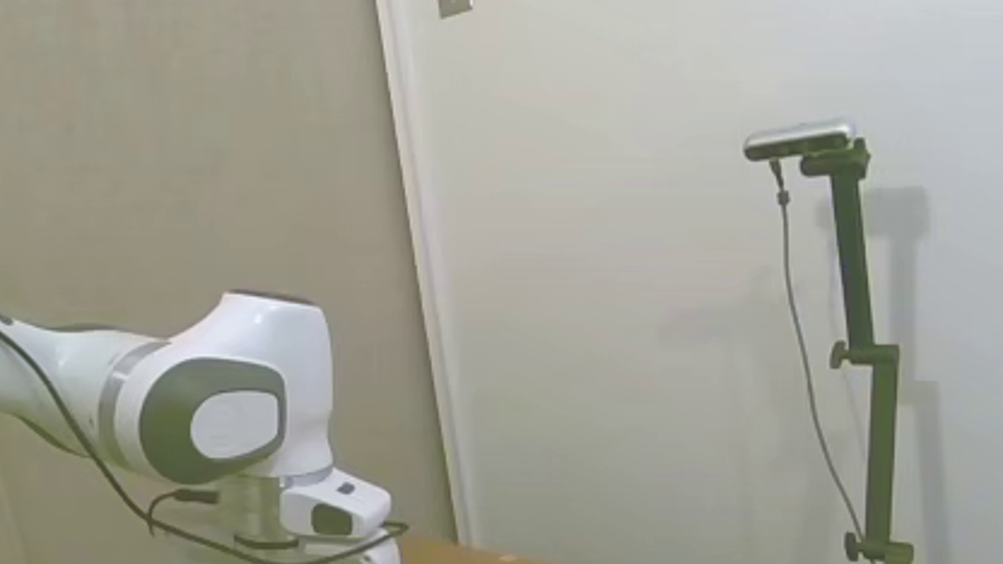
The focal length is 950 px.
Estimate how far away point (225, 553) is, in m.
0.744
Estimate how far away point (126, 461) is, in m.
0.631
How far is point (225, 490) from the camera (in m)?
0.710
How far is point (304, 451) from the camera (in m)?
0.705
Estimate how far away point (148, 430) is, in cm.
60.1
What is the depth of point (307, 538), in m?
0.715
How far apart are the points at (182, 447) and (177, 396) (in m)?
0.033
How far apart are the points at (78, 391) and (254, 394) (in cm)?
12.1
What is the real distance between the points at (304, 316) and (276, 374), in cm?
5.4
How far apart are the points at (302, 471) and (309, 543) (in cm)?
5.6
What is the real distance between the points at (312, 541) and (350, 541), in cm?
3.0
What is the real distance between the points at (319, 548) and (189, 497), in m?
0.121
